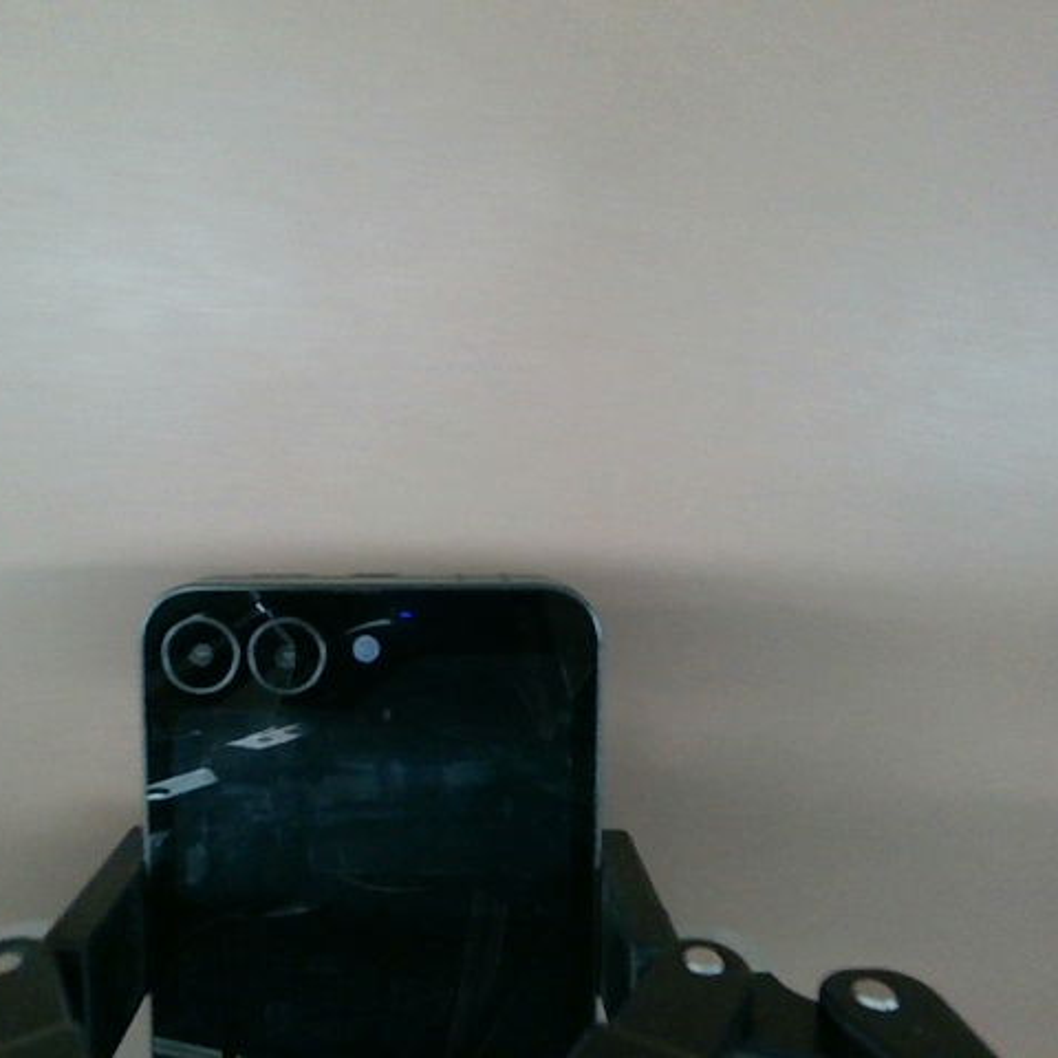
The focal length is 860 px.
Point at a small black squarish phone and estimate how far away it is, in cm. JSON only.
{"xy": [373, 748], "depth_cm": 13.0}
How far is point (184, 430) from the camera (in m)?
0.188
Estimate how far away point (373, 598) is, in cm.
12.9
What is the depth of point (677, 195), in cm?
19.2
